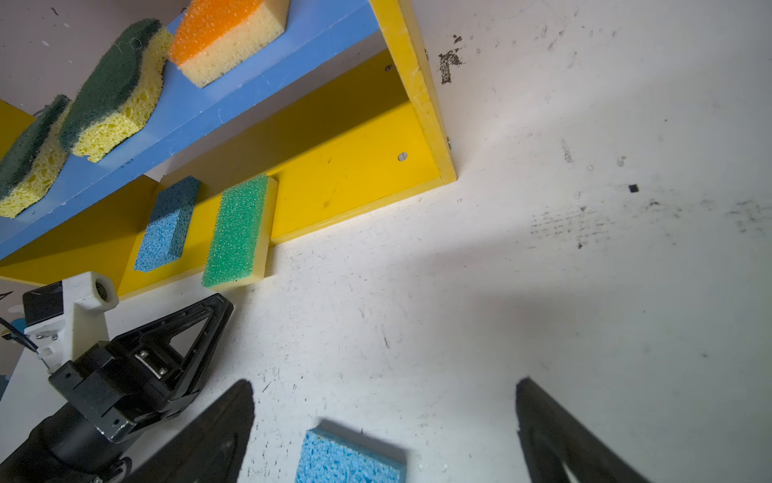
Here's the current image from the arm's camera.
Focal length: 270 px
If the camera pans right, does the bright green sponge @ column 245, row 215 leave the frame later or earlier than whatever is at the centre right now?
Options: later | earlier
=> earlier
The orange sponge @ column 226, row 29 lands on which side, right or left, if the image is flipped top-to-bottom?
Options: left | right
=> left
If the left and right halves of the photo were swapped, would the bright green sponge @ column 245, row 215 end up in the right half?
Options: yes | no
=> yes
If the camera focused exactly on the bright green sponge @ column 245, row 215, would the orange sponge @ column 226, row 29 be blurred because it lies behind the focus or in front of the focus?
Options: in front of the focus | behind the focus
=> in front of the focus
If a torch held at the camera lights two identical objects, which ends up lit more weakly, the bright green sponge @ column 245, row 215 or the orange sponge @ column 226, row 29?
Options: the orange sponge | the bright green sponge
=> the bright green sponge
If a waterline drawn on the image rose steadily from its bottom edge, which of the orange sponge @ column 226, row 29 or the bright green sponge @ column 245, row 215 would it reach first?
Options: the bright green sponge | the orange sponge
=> the bright green sponge
